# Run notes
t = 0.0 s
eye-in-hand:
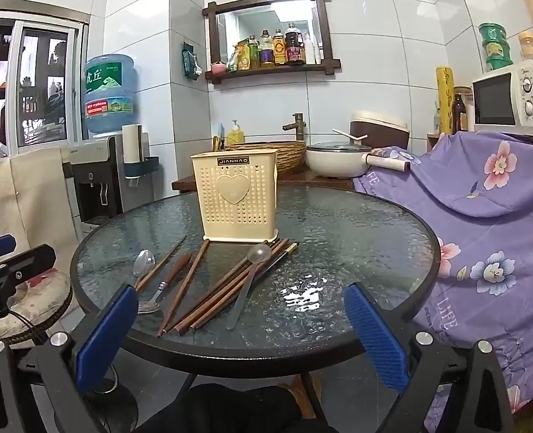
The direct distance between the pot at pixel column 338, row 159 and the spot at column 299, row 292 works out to 74 centimeters.
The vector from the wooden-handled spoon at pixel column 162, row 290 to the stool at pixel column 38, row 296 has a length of 41 centimeters.
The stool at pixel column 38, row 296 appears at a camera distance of 39 centimeters.
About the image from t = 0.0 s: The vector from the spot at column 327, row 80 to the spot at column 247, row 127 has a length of 55 centimeters.
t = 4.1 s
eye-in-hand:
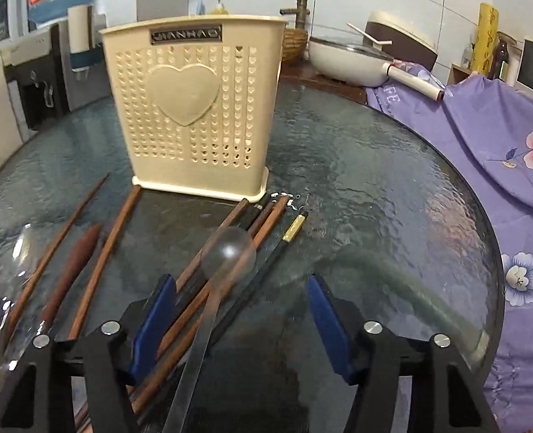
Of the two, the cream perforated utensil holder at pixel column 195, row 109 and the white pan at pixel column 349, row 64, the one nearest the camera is the cream perforated utensil holder.
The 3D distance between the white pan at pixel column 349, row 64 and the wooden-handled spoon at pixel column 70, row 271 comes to 77 centimeters.
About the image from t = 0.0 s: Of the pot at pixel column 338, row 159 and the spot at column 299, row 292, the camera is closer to the spot at column 299, row 292.
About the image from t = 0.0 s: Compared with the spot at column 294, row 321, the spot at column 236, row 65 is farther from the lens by 99 centimeters.
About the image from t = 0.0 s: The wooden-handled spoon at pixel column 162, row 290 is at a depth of 30 centimeters.
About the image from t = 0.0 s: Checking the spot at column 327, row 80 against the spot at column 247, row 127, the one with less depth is the spot at column 327, row 80.
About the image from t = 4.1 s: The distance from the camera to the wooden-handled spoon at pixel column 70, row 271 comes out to 14 centimeters.
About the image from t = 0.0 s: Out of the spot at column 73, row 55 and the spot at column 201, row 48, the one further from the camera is the spot at column 201, row 48.
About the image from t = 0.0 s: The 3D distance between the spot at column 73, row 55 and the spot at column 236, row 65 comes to 95 centimeters.
